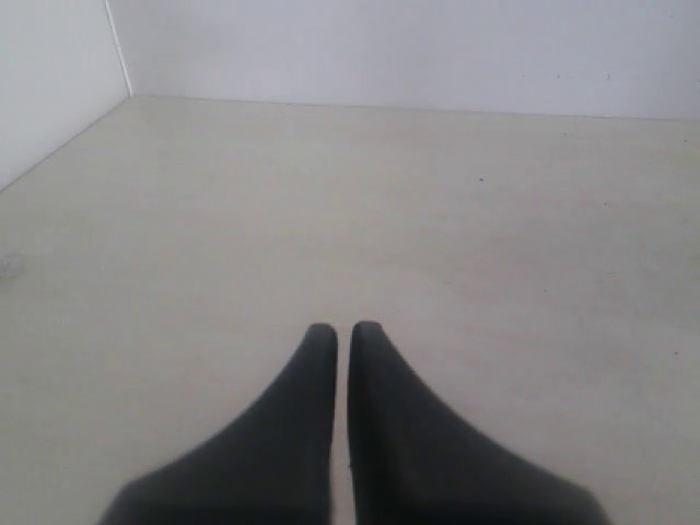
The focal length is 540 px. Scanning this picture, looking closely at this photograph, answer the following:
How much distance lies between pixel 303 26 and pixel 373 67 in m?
0.092

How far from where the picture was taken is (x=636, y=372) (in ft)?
1.053

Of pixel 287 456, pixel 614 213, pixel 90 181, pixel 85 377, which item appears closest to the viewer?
pixel 287 456

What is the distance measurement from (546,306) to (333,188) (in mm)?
224

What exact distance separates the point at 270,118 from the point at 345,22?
0.139 metres

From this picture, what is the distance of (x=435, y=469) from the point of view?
0.199 feet

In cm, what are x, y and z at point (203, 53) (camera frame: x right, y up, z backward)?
(-17.6, 22.6, -66.3)

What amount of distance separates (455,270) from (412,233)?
0.186 feet

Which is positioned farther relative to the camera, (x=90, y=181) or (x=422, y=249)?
(x=90, y=181)

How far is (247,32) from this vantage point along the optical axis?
2.091 ft

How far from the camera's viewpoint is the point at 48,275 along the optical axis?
1.361 feet

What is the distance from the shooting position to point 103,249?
0.439m

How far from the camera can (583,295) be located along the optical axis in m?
0.376

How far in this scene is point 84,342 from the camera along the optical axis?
0.355m

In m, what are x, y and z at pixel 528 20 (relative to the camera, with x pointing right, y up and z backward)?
(0.192, 0.231, -0.575)

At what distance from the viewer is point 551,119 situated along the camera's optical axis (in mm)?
617

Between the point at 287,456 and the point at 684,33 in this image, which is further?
the point at 684,33

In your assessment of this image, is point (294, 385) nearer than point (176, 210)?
Yes

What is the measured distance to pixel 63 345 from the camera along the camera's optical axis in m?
0.354

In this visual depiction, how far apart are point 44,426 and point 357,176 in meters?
0.329

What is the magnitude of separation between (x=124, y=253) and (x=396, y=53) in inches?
14.74

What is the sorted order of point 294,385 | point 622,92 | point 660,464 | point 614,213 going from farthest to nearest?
point 622,92 > point 614,213 > point 660,464 > point 294,385

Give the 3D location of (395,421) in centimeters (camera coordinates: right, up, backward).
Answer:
(0.7, -2.5, -7.5)
